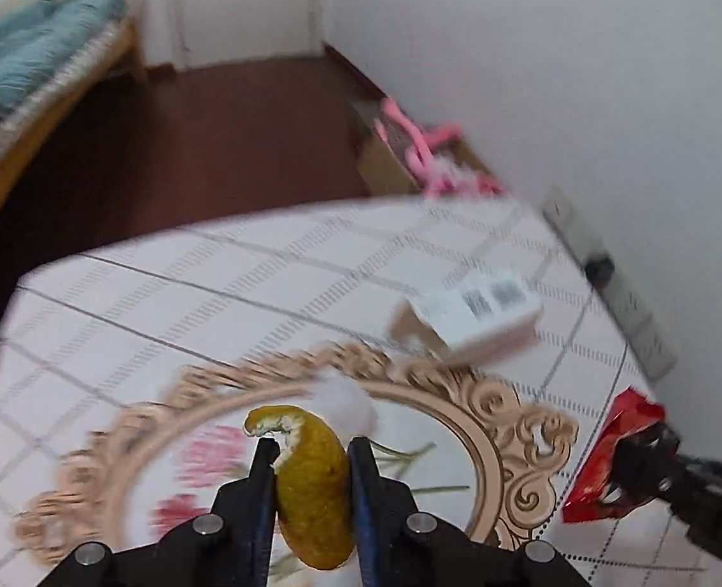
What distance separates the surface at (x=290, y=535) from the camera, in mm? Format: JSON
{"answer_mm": 101}
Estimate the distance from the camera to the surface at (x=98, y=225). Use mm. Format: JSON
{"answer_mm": 967}
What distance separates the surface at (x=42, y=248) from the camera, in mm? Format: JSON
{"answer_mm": 889}
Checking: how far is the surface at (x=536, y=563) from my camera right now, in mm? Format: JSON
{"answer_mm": 59}
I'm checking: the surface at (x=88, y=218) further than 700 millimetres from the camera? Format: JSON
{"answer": true}
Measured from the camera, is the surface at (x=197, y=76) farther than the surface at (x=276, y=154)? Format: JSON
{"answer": true}
